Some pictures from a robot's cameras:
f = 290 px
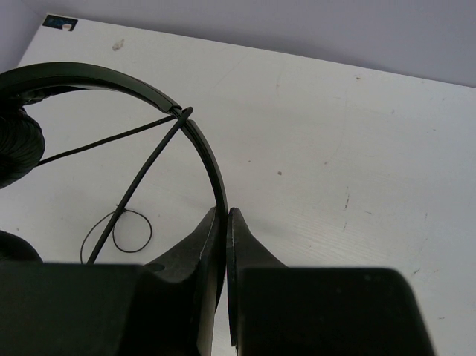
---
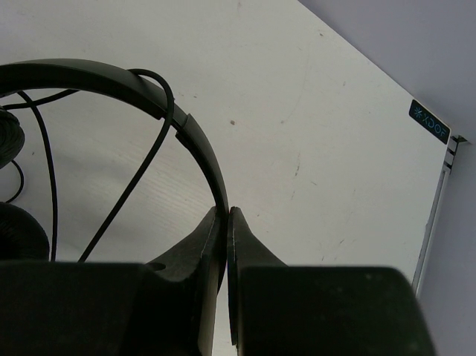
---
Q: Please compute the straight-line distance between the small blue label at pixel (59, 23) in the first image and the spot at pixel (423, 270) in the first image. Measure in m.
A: 0.922m.
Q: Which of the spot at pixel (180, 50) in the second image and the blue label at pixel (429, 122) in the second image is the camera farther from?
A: The blue label at pixel (429, 122) in the second image.
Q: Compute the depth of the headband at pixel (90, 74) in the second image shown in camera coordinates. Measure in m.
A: 0.095m.
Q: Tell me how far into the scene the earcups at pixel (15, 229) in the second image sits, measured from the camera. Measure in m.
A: 0.160m.
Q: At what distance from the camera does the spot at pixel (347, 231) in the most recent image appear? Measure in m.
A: 0.433m.
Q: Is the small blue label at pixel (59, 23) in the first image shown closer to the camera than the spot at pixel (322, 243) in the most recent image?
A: Nope.
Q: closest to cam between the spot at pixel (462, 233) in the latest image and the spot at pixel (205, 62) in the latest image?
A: The spot at pixel (205, 62) in the latest image.
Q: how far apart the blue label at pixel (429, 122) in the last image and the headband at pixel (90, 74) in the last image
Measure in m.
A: 0.585m.
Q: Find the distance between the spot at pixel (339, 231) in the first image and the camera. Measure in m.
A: 0.428m.
